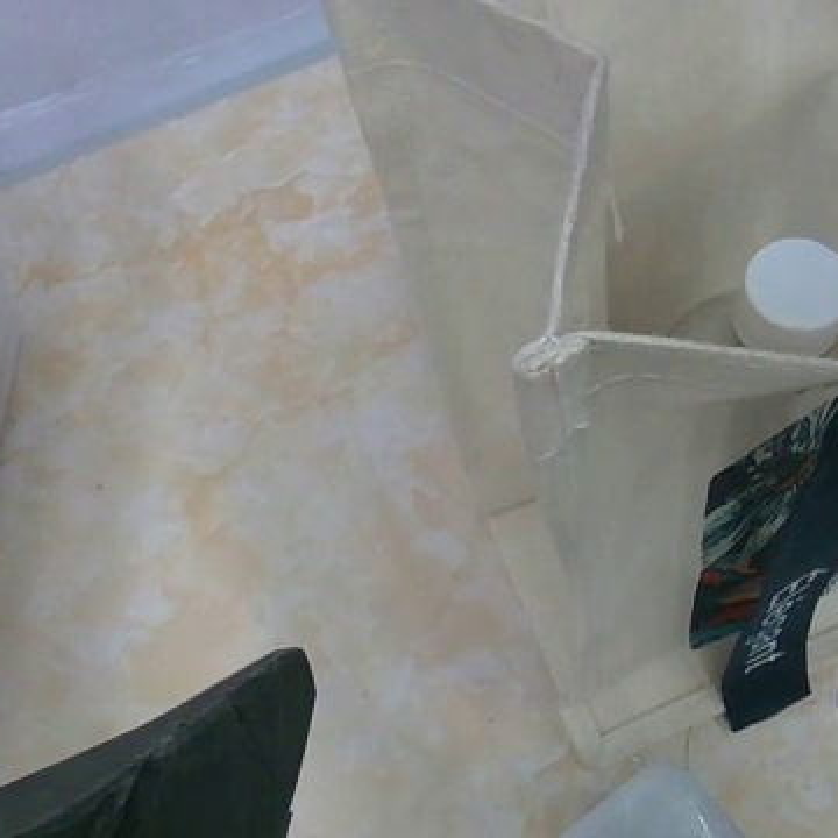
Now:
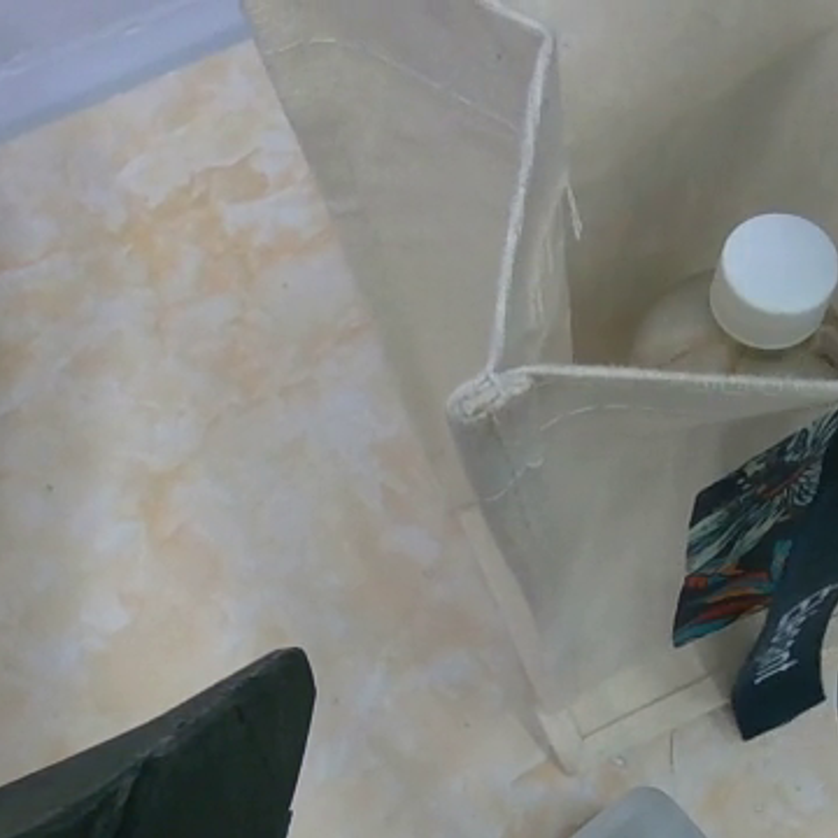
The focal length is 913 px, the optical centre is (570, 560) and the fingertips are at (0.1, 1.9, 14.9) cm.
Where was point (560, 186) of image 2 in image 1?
[604, 193]
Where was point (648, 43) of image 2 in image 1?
[679, 80]
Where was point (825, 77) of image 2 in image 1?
[836, 115]
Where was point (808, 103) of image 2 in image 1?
[826, 136]
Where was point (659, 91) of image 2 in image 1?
[688, 124]
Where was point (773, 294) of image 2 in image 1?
[791, 311]
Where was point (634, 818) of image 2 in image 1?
[655, 789]
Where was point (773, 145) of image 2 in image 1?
[793, 175]
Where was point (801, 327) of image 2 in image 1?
[816, 343]
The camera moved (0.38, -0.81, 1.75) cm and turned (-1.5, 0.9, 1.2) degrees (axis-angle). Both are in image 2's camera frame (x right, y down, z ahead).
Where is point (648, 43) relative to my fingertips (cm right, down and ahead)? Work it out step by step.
Same point in image 1: (679, 80)
Lens distortion: small
Corrected for the turn = (679, 80) rotated by (1.5, -0.9, -1.2) degrees = (655, 48)
Disparity in x = 655 - 648 = 7 px, too small to triangulate
Depth ≈ 25.3 cm
Right of the camera ≈ 2.2 cm
Down from the camera ≈ -14.5 cm
From the fingertips = (right, down, depth) - fingertips = (2.2, -14.5, 25.3) - (0.1, 1.9, 14.9) = (2.1, -16.4, 10.4) cm
If I closed now, would that point be between the fingertips? no
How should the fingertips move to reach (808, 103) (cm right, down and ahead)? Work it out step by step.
Same point in image 1: (826, 136)
Lens distortion: small
Corrected for the turn = (826, 136) rotated by (1.5, -0.9, -1.2) degrees = (804, 103)
Disparity in x = 804 - 808 = -4 px, too small to triangulate
Depth ≈ 30.5 cm
Right of the camera ≈ 8.1 cm
Down from the camera ≈ -15.4 cm
From the fingertips = (right, down, depth) - fingertips = (8.1, -15.4, 30.5) - (0.1, 1.9, 14.9) = (8.0, -17.3, 15.6) cm
If I closed now, would that point be between the fingertips? no
